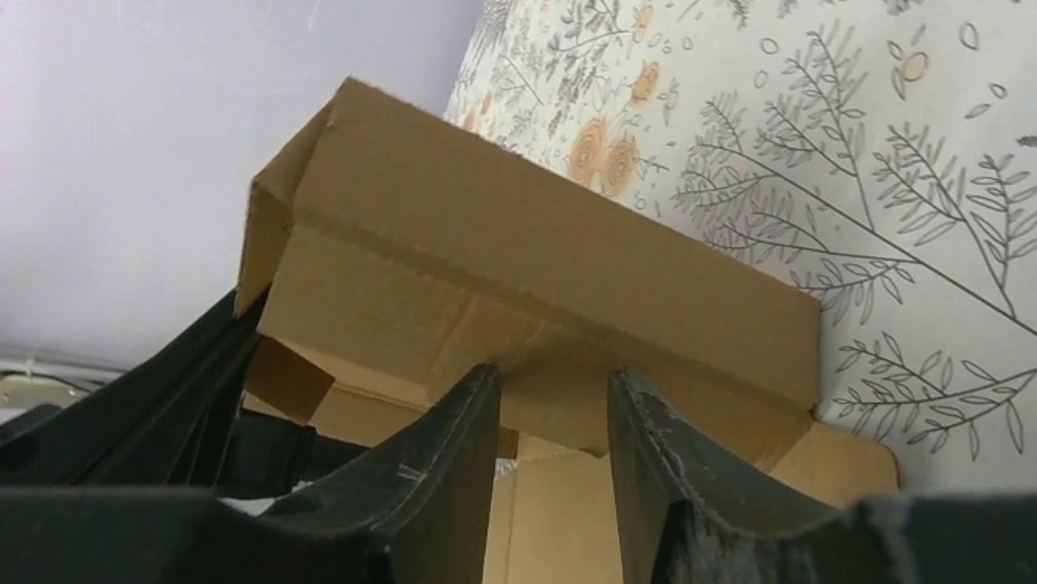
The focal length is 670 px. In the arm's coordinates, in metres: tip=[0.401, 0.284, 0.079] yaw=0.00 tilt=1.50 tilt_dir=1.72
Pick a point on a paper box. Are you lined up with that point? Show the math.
Paper box: pixel (441, 260)
Going straight down, the gripper lands at: (569, 380)
Gap right in the picture ≈ 0.014 m (as if seen from straight overhead; perspective puts the point's pixel left of the landing spot)
Gap up in the picture ≈ 0.013 m
Picture right, in the arm's axes = (cos(yaw), sin(yaw)) = (cos(0.00), sin(0.00)) = (1.000, 0.000)
Picture up, in the arm's axes = (-sin(yaw), cos(yaw)) = (0.000, 1.000)
Move = gap right · picture right + gap up · picture up = 0.014 · (1.000, 0.000) + 0.013 · (0.000, 1.000) = (0.014, 0.013) m
New position = tip + move = (0.401, 0.284) + (0.014, 0.013) = (0.415, 0.297) m
Distance to move = √(0.014² + 0.013²) = 0.019 m
Lined up (within 0.02 m)? 0.019 < 0.02, so yes
